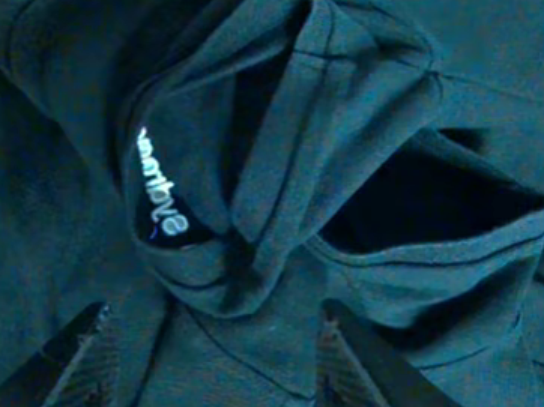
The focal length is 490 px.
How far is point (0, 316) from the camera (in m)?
0.175
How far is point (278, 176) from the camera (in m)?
0.168
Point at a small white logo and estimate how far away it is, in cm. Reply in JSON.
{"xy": [167, 214], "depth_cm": 16.4}
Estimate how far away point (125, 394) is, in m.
0.192
